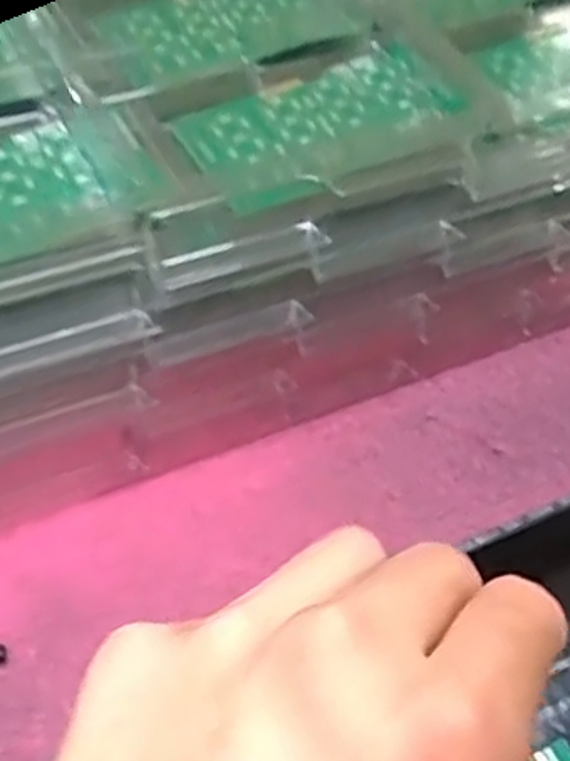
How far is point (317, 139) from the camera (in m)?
0.31
